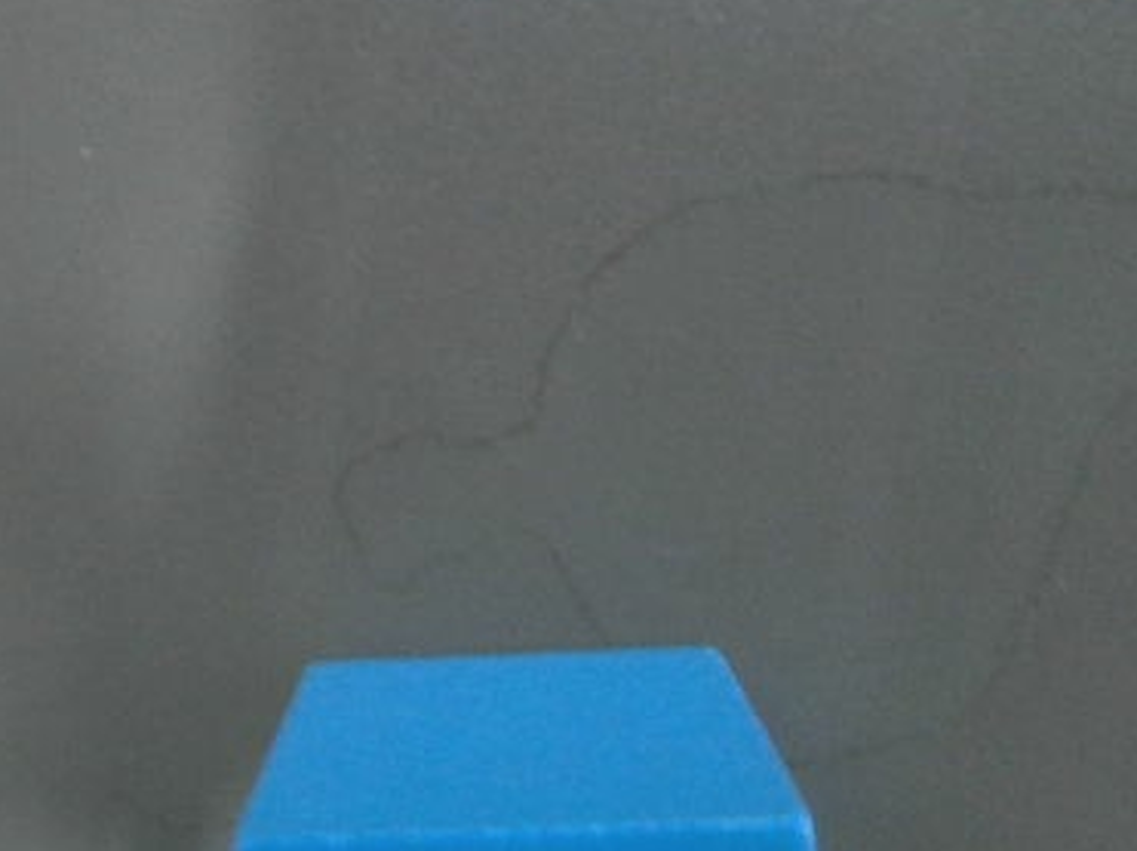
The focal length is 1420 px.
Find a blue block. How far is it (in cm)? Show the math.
Position in the image: (563, 827)
Endpoints: (241, 829), (809, 829)
Span in pixels = 809 - 241 = 568 px
Actual span ≈ 4.7 cm
Depth = focal length × actual span / span in pixels = 1420 × 4.7 / 568 = 11.8 cm
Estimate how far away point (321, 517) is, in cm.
17.7
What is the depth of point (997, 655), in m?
0.17
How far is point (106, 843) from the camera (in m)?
0.18
